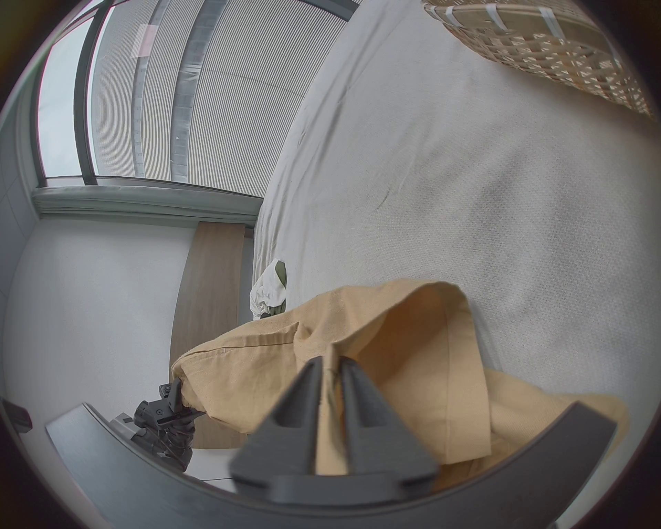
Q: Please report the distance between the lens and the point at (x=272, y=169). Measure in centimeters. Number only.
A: 114.2
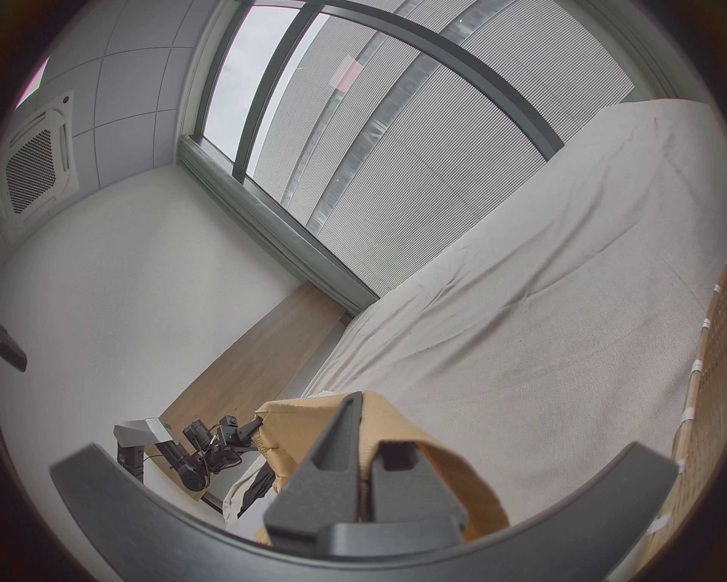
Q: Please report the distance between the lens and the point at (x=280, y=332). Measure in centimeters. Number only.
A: 116.3
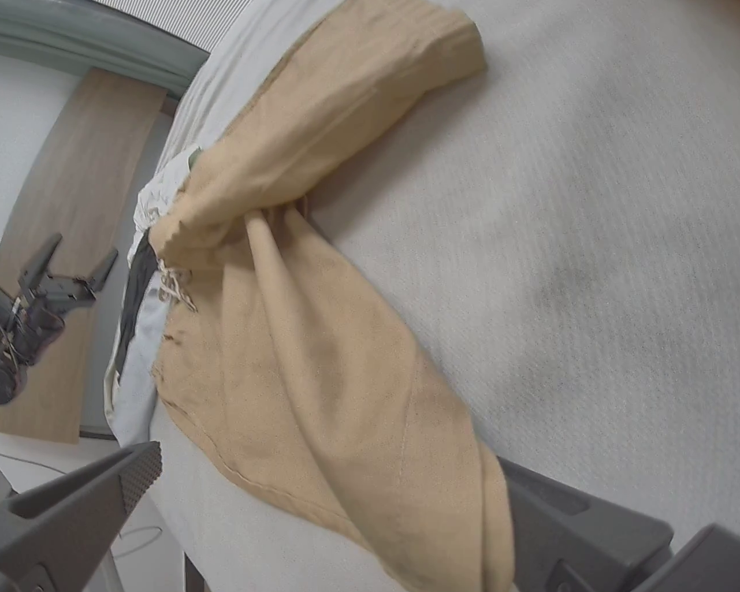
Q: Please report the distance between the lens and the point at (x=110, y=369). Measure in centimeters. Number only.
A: 61.4
